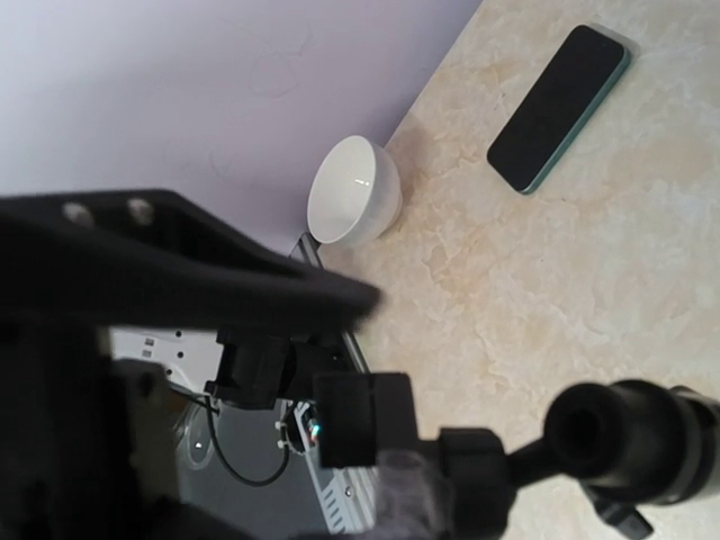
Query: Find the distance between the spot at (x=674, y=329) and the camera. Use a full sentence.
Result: Seen from the camera, the spot at (x=674, y=329) lies at a depth of 0.336 m.
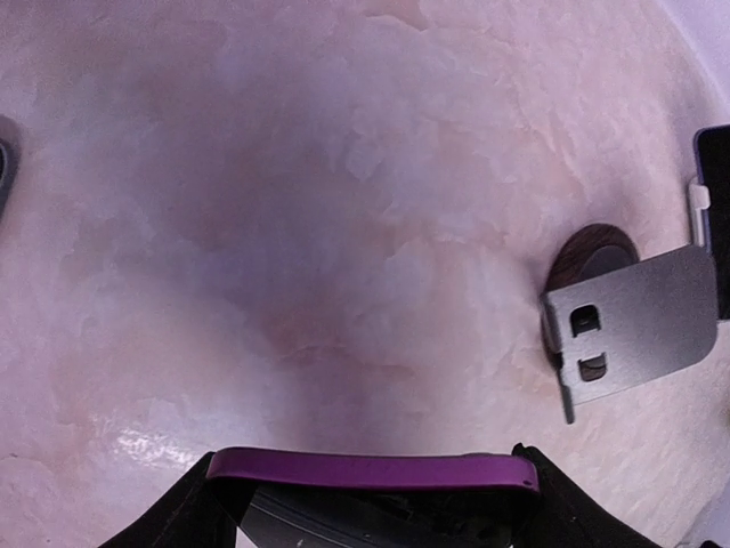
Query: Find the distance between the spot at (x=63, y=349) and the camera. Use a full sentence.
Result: Seen from the camera, the spot at (x=63, y=349) lies at a depth of 0.124 m.
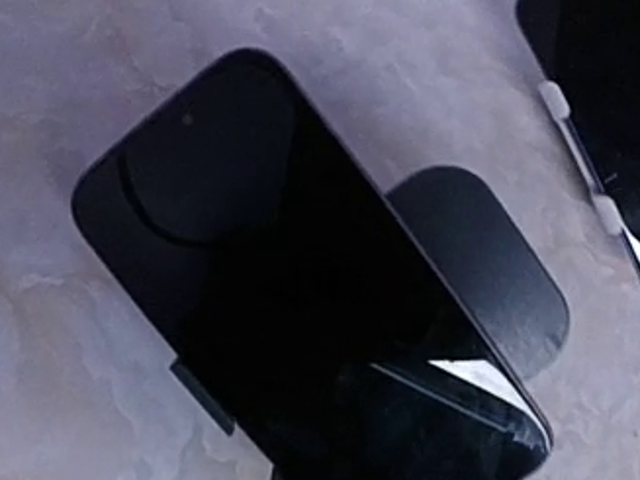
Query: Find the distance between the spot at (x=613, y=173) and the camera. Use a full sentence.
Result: Seen from the camera, the spot at (x=613, y=173) lies at a depth of 0.262 m.
